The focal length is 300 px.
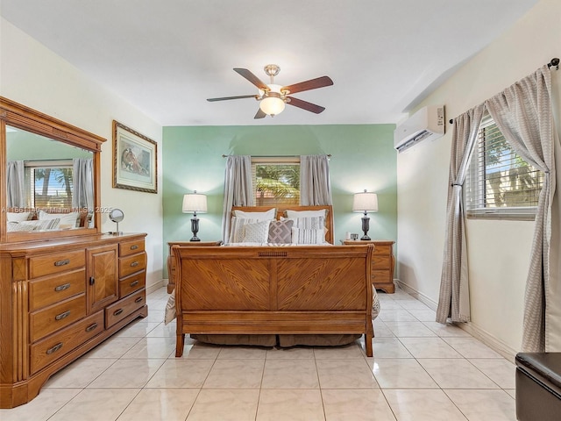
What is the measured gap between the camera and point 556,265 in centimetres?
187

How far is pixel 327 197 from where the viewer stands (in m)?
4.73

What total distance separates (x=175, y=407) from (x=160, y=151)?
3.99 meters

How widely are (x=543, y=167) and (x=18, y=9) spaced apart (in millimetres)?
3790

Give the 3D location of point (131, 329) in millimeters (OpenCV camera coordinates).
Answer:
(-1539, 1223, 3039)

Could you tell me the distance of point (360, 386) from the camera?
2012mm

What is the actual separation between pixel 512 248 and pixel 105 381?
10.6 ft

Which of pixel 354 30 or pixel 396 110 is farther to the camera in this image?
pixel 396 110

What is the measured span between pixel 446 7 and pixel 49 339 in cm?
363

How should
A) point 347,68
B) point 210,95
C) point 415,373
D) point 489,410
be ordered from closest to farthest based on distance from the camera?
point 489,410, point 415,373, point 347,68, point 210,95

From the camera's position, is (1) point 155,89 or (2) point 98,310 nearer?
(2) point 98,310

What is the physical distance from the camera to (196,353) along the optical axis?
8.23 feet

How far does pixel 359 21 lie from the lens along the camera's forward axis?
7.37 feet

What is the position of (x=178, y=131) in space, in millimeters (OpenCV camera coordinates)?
(-1705, -1324, 4926)

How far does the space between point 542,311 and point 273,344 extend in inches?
76.4

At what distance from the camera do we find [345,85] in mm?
3373

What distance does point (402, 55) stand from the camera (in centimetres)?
274

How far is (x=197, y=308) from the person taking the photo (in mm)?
2457

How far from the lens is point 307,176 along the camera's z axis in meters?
4.77

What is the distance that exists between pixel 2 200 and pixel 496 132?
13.3 feet

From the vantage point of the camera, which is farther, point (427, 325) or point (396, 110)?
point (396, 110)

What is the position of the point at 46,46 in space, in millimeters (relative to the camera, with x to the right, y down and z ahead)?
(-2041, -1430, 2568)

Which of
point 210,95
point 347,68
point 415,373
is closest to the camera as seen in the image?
point 415,373
